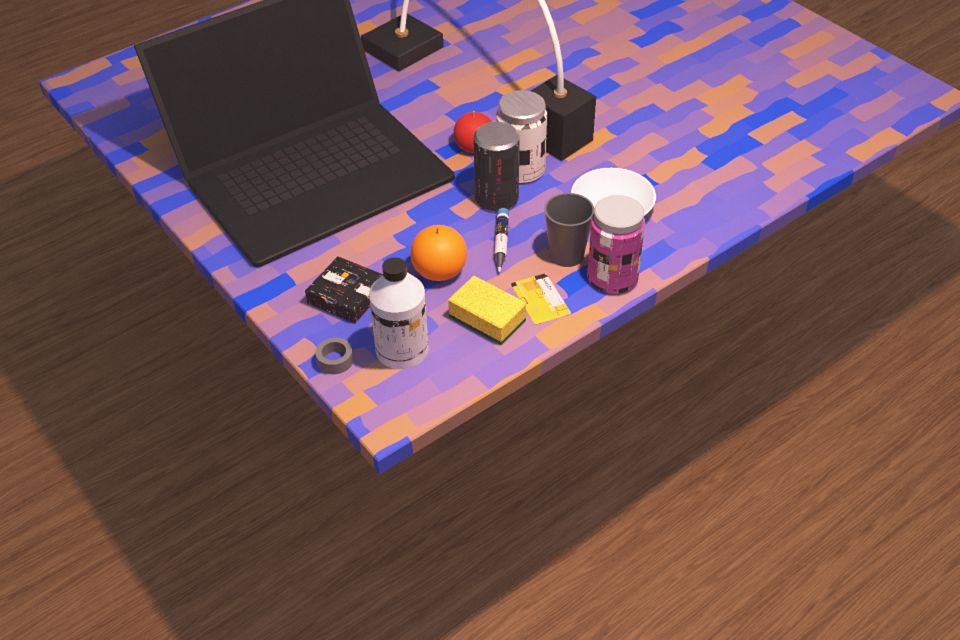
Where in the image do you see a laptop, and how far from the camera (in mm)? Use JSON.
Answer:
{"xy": [283, 124], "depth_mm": 1805}

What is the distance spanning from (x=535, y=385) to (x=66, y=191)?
1300 millimetres

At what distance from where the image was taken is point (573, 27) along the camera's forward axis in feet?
6.726

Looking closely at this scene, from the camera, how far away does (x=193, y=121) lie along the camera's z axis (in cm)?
173.1

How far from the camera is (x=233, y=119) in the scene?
5.780 feet

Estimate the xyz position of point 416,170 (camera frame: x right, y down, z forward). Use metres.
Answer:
(-0.097, -0.229, 1.757)

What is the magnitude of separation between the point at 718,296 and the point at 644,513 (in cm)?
61.2

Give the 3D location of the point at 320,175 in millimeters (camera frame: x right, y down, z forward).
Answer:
(-244, -221, 1752)

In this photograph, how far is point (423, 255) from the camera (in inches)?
61.39

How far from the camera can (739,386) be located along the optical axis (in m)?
2.359

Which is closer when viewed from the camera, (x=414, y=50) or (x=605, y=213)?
(x=605, y=213)

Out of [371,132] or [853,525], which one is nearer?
[371,132]

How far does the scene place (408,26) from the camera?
6.568ft

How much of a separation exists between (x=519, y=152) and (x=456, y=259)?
0.767ft

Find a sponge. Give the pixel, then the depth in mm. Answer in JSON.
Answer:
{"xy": [487, 310], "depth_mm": 1516}

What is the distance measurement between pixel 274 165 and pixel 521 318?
0.500m

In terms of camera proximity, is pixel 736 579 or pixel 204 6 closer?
pixel 736 579

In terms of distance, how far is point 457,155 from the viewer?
1801mm

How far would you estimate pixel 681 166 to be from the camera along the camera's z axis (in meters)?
1.775
